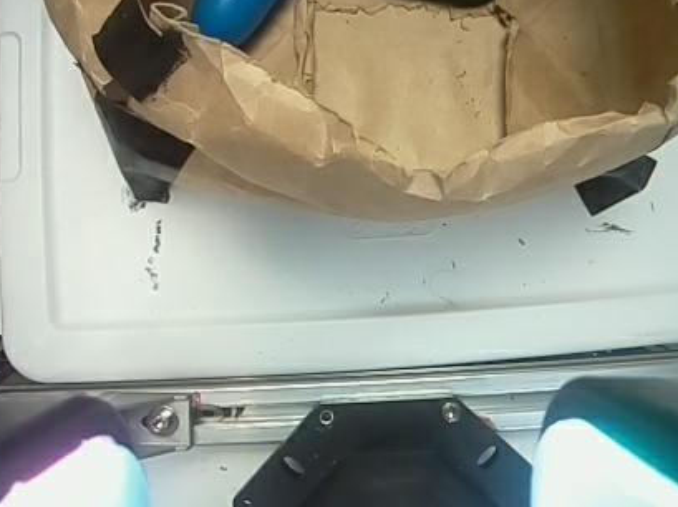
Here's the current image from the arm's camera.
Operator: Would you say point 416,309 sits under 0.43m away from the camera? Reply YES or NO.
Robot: YES
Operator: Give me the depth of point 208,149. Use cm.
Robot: 17.8cm or so.
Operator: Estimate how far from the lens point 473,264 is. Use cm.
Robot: About 28.5cm from the camera.
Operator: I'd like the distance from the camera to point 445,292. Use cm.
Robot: Around 28.4cm.
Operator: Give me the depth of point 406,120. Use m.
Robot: 0.286m from the camera.
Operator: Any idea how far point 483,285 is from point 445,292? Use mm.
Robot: The distance is about 20mm.
